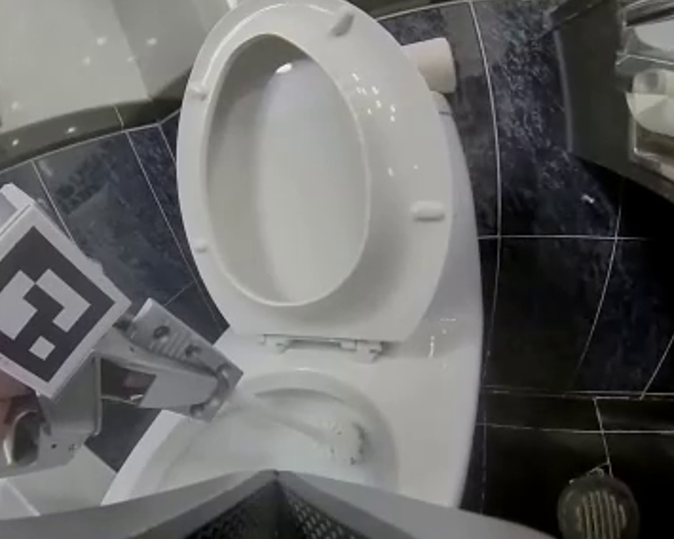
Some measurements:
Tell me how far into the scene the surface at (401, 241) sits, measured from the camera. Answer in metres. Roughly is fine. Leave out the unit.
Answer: 0.29
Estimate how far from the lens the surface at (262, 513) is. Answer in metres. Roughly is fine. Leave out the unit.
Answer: 0.07
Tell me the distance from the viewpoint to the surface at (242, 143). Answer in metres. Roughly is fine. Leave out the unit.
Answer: 0.36
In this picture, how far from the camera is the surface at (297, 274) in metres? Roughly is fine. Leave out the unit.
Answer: 0.39
